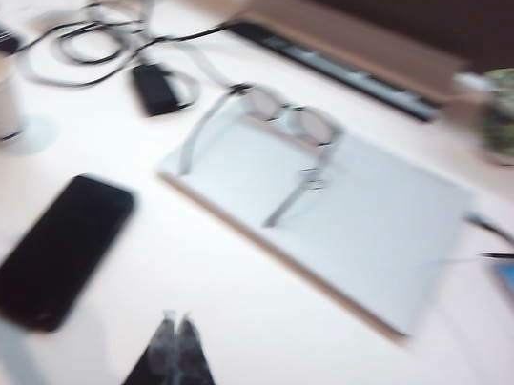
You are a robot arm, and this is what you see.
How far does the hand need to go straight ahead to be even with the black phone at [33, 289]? 20.5 centimetres
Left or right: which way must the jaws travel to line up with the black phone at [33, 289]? left
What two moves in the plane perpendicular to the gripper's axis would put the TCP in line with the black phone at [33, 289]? left: 15.7 centimetres; down: 22.5 centimetres
